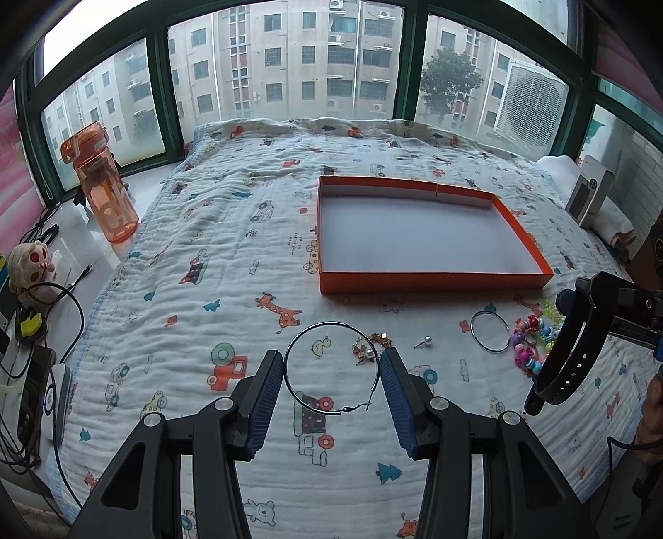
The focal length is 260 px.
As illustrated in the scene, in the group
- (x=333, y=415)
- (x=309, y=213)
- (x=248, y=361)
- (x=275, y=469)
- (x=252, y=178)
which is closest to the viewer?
(x=275, y=469)

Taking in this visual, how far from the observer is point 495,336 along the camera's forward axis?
21.7 cm

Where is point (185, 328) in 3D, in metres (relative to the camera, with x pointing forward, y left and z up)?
(0.214, 0.141, -0.038)

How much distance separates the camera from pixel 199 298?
237mm

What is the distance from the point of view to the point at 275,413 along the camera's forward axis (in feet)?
0.563

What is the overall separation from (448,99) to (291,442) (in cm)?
77.3

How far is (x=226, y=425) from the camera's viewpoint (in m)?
0.070

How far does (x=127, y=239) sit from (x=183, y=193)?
128mm

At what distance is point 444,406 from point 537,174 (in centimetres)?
81.4

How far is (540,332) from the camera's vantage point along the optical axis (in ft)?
0.673

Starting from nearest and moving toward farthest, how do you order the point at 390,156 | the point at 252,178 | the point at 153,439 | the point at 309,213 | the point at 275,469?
the point at 153,439 → the point at 275,469 → the point at 309,213 → the point at 252,178 → the point at 390,156

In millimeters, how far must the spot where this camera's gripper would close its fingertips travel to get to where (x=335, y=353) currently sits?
78

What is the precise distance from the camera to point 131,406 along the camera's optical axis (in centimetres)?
15.9

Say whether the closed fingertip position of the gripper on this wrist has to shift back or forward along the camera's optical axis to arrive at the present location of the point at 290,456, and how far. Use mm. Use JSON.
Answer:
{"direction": "forward", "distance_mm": 20}

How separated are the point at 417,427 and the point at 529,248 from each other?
34.9 cm

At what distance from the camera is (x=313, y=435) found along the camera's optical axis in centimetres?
16.2

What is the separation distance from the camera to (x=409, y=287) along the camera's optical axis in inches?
9.53

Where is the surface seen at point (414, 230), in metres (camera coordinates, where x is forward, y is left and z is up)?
(0.314, -0.107, 0.076)

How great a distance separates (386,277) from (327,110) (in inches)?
20.66

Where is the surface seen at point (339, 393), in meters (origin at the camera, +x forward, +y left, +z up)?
(0.185, -0.005, -0.081)

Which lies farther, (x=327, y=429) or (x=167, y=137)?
(x=167, y=137)

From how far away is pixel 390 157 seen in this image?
462 millimetres

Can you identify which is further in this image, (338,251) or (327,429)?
(338,251)

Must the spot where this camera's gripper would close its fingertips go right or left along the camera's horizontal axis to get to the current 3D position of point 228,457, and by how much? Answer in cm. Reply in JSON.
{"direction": "left", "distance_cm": 2.9}

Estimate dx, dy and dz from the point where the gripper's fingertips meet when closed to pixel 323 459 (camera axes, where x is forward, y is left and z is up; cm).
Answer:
(2.0, 0.6, -8.5)

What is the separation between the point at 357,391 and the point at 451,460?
0.139m

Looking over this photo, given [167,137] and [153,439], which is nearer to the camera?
[153,439]
